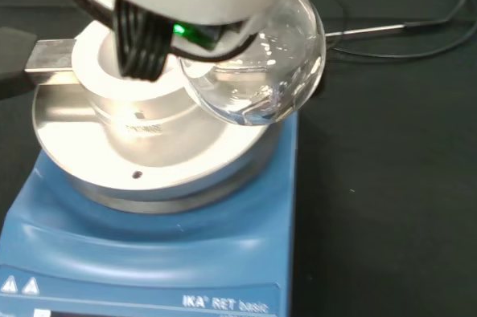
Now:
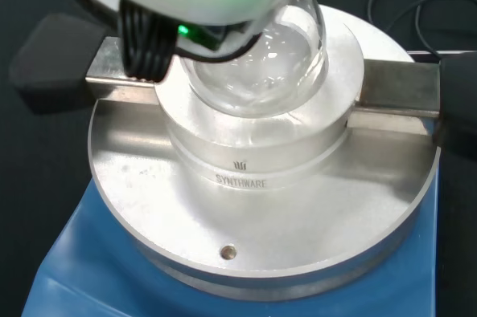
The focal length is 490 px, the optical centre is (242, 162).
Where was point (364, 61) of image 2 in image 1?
hidden
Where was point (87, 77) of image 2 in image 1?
[26, 68]
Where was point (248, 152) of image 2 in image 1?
[143, 103]
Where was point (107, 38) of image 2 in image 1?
[39, 41]
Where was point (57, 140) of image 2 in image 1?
[14, 136]
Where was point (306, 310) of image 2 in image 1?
[203, 215]
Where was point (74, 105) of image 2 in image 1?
[19, 91]
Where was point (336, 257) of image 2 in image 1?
[210, 168]
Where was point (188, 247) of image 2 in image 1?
[110, 176]
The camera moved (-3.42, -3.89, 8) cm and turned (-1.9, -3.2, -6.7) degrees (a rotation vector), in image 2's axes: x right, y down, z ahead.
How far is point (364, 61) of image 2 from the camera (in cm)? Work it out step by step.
Match in image 1: hidden, so can't triangulate
Depth by eye ~ 18.7 cm
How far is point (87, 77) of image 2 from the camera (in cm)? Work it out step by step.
Match in image 1: (26, 68)
Lens distortion: small
With the camera's turn undone = (26, 68) rotated by (1.9, 3.2, 6.7) degrees = (69, 31)
Shift in y = 31 - 77 = -46 px
Pixels from centre = 31 - 162 = -131 px
Depth = (focal length * move down - pixels from centre * move ahead) / shift = (490 * (-3.89) - (-131) * 8) / (-46) = (-1906.1 - (-1048)) / (-46) = -858.1 / (-46) = 18.7 cm
